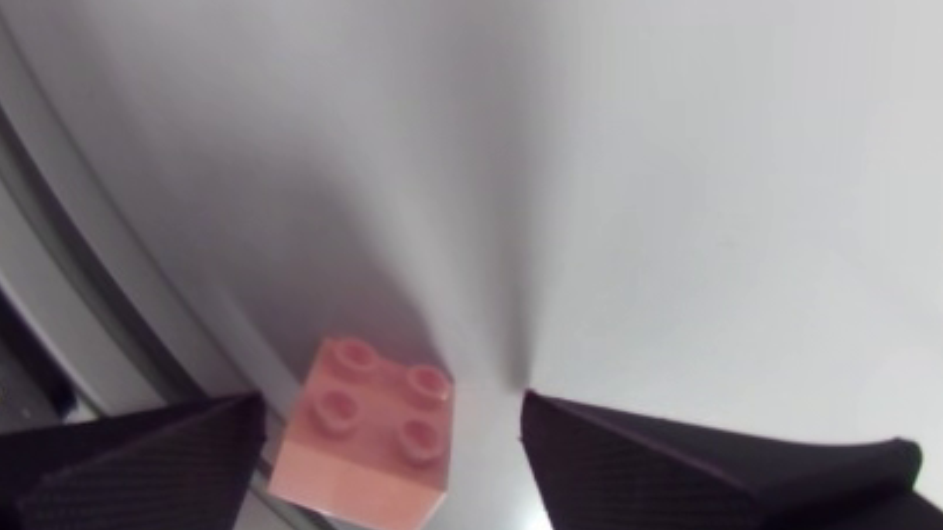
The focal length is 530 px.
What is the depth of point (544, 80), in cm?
8.3
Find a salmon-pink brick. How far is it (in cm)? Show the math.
Position in the image: (358, 435)
Edge pixels: (291, 409), (449, 465)
Size in the image = √((449 - 291)² + (465 - 409)²) = 168 px
Real size ≈ 3.1 cm
Distance = focal length × real size / size in the image = 530 × 3.1 / 168 = 9.8 cm
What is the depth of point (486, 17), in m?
0.080
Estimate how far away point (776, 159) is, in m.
0.081
